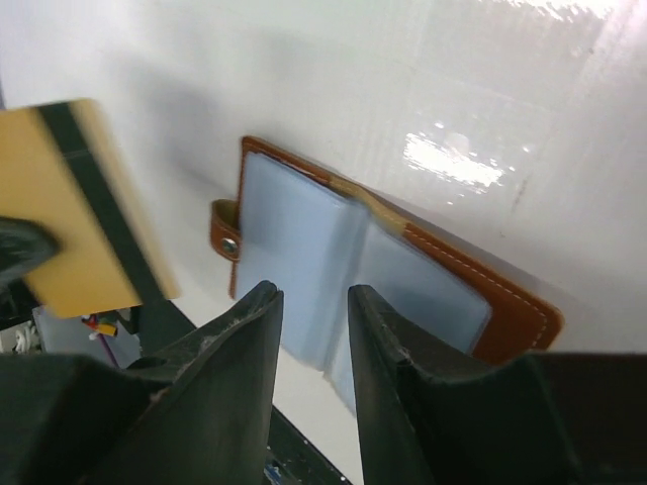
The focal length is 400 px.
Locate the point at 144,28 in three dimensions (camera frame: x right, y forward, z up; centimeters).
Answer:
(-10.6, 23.6, 12.7)

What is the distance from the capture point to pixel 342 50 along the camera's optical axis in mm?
152

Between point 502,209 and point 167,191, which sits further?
point 167,191

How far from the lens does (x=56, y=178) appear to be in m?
0.13

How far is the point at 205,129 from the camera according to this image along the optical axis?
22.3 centimetres

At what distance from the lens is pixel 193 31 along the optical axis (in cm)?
20.6

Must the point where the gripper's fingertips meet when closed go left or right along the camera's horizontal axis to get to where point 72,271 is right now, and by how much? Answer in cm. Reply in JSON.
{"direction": "left", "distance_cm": 9.4}

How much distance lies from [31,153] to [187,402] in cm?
12.0

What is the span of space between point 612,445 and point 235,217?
8.07 inches

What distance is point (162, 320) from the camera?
1.122 ft

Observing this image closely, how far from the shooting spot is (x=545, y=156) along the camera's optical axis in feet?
0.38

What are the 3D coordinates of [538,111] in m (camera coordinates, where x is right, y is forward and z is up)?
(0.064, 0.115, 0.037)

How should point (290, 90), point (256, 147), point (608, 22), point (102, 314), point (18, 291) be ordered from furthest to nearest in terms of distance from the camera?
point (102, 314)
point (18, 291)
point (256, 147)
point (290, 90)
point (608, 22)

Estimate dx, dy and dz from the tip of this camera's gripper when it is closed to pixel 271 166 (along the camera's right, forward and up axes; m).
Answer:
(-0.020, 0.035, 0.053)

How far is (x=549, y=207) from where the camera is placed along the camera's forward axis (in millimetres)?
120

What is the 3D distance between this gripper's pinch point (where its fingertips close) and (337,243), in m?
0.03

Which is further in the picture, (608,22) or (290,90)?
(290,90)

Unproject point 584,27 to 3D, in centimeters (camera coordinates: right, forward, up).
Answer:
(6.9, 10.3, 5.6)

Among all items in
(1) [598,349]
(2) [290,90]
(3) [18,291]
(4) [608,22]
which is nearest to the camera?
(4) [608,22]

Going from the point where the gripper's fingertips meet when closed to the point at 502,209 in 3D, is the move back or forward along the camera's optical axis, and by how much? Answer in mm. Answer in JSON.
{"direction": "back", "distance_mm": 20}

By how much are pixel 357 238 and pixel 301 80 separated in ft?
0.24

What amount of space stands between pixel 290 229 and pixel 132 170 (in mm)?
176

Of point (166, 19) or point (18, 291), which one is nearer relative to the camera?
point (166, 19)

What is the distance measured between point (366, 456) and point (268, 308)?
0.158ft

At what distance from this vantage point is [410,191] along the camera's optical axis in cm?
15.0

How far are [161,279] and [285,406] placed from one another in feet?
0.44

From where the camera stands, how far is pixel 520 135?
0.394 ft
